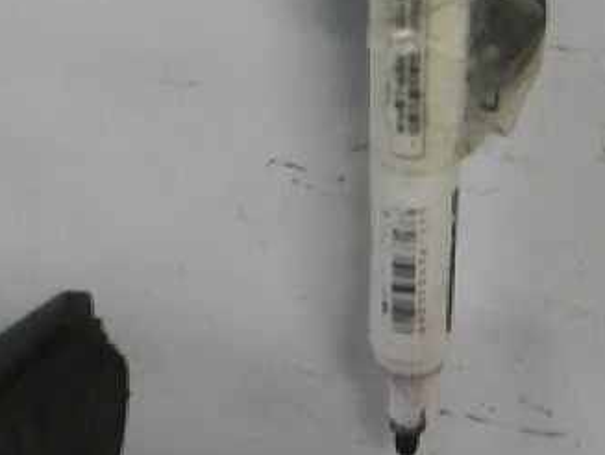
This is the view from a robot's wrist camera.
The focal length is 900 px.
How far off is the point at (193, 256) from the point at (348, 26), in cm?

6 cm

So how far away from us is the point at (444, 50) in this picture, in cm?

14 cm

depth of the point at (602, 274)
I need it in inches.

7 in

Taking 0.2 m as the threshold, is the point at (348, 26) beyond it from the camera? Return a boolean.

false

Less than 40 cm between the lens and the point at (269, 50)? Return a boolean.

true

